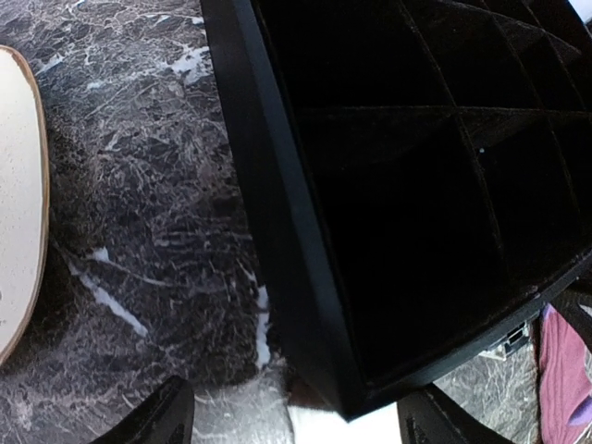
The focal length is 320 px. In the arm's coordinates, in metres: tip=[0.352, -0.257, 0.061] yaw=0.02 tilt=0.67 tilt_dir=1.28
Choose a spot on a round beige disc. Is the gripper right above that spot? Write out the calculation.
Round beige disc: at (23, 142)
Where the gripper would land: (269, 359)
Gap right in the image ≈ -0.120 m
Gap up in the image ≈ 0.092 m
Image right, in the arm's axes = (cos(yaw), sin(yaw)) = (cos(0.02), sin(0.02)) = (1.000, 0.020)
Image up, in the arm's axes = (-sin(yaw), cos(yaw)) = (-0.020, 1.000)
Move = gap right × image right + gap up × image up = -0.120 × (1.000, 0.020) + 0.092 × (-0.020, 1.000) = (-0.122, 0.090) m
Goal = tip + move = (0.352, -0.257) + (-0.122, 0.090) = (0.230, -0.167) m
Distance to move = √((-0.122)² + 0.090²) = 0.152 m
Lined up (within 0.02 m)? 0.152 ≥ 0.02, so no
